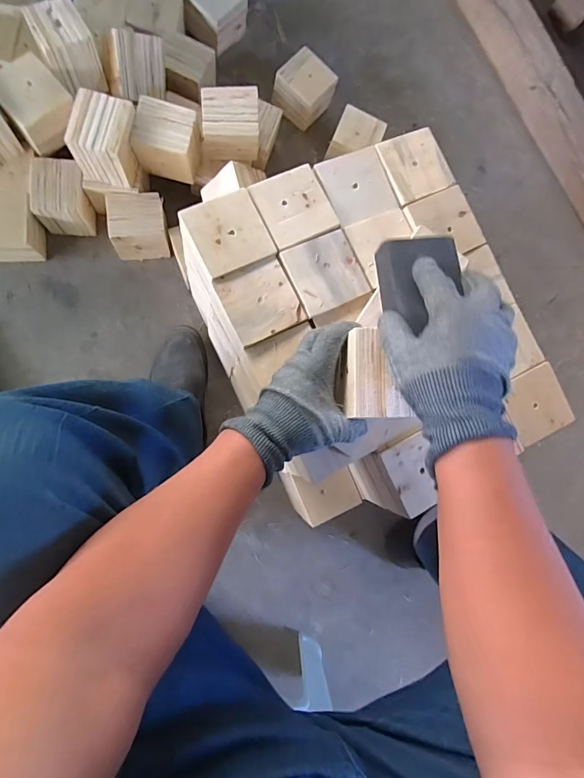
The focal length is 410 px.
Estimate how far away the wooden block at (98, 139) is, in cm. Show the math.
Edges: (101, 92), (101, 185)
Actual span ≈ 14.8 cm
Span in pixels = 185 - 92 = 93 px
Depth = focal length * actual span / span in pixels = 410 * 14.8 / 93 = 65.2 cm
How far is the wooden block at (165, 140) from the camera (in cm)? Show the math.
Edges: (165, 101), (166, 179)
Actual span ≈ 13.1 cm
Span in pixels = sqrt((166 - 165)^2 + (179 - 101)^2) = 78 px
Depth = focal length * actual span / span in pixels = 410 * 13.1 / 78 = 68.9 cm
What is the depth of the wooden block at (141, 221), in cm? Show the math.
Edges: (137, 192), (137, 261)
Actual span ≈ 12.7 cm
Span in pixels = 261 - 192 = 69 px
Depth = focal length * actual span / span in pixels = 410 * 12.7 / 69 = 75.5 cm
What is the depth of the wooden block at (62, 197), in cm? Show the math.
Edges: (63, 159), (64, 235)
Actual span ≈ 13.5 cm
Span in pixels = sqrt((64 - 63)^2 + (235 - 159)^2) = 76 px
Depth = focal length * actual span / span in pixels = 410 * 13.5 / 76 = 72.8 cm
